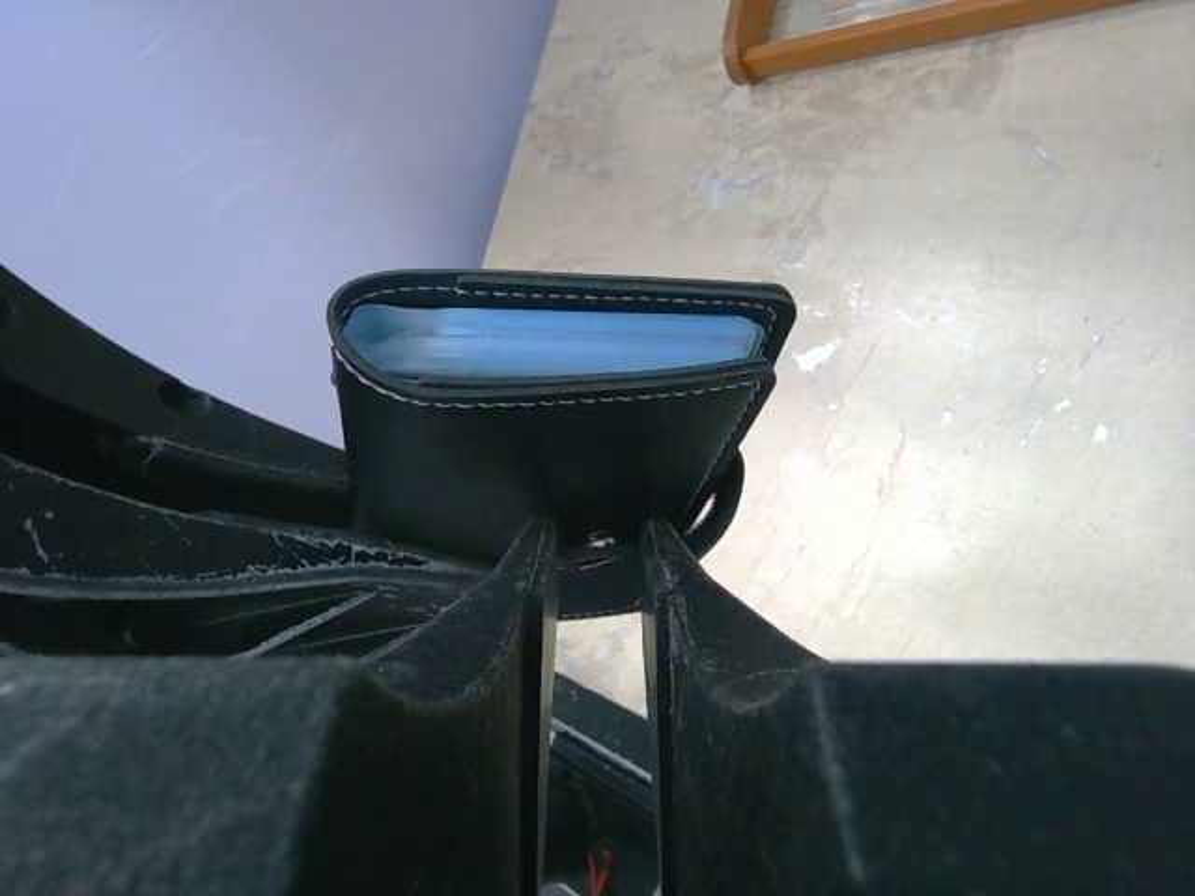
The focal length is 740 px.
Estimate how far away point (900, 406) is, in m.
0.413
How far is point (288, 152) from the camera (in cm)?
53.5
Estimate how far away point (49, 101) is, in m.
0.426
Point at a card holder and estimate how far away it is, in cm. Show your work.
Pixel: (604, 439)
Edges: (343, 438), (737, 451)
Size in the image = sqrt((737 - 343)**2 + (451 - 438)**2) = 394 px
Physical size ~ 6.8 cm
Distance from the camera = focal length * physical size / size in the image = 740 * 6.8 / 394 = 12.8 cm
